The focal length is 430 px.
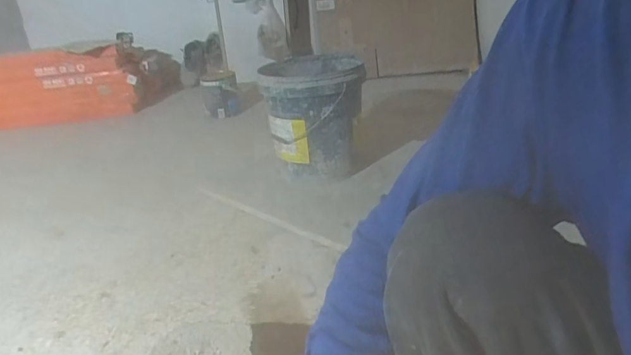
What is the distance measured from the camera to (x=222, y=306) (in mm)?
887

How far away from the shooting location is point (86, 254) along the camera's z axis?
42.50 inches

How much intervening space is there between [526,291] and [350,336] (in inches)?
6.99

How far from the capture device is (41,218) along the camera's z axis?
1219 millimetres

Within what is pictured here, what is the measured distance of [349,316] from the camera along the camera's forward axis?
1.289 ft

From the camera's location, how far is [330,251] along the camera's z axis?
1023 millimetres

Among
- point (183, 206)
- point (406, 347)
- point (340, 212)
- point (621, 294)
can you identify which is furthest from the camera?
point (183, 206)

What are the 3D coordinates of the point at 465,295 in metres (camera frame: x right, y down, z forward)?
(0.091, 0.071, 0.261)

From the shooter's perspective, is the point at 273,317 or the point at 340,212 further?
the point at 340,212

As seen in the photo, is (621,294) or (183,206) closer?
(621,294)

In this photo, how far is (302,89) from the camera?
1.149m

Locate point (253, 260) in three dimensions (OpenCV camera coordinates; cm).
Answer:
(-14.6, 19.8, 102.6)

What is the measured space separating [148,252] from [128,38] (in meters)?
1.568

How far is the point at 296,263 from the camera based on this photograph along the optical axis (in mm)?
999

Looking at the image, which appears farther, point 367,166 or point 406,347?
point 367,166

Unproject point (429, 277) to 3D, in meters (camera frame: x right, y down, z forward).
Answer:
(0.073, 0.064, 0.276)

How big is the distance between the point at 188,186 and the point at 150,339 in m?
0.591

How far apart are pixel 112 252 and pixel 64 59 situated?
1204 millimetres

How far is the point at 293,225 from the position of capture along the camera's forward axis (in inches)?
43.87

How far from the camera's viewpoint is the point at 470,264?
0.266 m

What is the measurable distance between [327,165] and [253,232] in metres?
0.308

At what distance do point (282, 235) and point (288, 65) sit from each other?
21.92 inches

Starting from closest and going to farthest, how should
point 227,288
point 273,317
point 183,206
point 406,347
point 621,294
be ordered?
point 621,294 < point 406,347 < point 273,317 < point 227,288 < point 183,206
